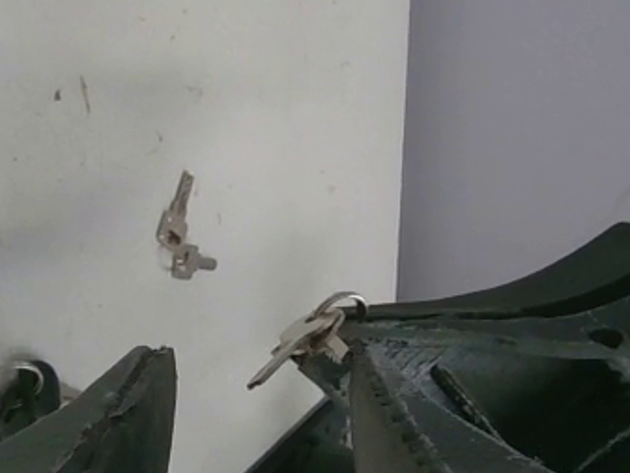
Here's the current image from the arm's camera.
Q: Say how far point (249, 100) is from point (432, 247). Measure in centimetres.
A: I get 41.6 cm.
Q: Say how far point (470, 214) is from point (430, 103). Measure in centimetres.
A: I get 12.0 cm.
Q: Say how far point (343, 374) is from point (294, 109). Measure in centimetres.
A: I get 33.2 cm.
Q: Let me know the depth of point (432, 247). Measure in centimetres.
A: The depth is 79.4 cm.
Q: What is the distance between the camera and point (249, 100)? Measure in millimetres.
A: Point (249, 100) sits about 421 mm away.
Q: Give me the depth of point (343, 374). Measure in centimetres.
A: Roughly 17.2 cm.
